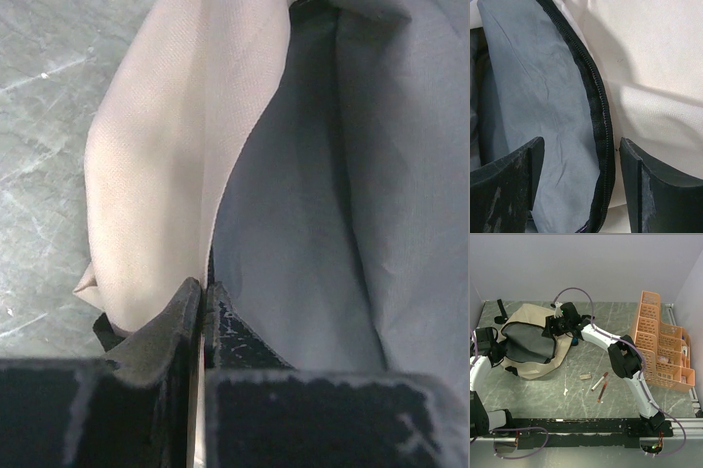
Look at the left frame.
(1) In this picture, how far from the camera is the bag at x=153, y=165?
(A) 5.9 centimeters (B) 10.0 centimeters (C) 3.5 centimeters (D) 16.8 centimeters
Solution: (D)
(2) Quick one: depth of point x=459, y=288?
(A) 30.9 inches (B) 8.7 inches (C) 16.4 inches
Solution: (B)
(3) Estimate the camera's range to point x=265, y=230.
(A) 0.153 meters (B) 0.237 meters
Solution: (B)
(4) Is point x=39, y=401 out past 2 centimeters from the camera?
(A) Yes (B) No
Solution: (A)
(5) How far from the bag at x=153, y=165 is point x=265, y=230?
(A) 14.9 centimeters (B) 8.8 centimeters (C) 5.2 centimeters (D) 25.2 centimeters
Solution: (B)
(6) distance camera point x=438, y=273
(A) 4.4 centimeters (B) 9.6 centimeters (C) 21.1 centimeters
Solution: (C)
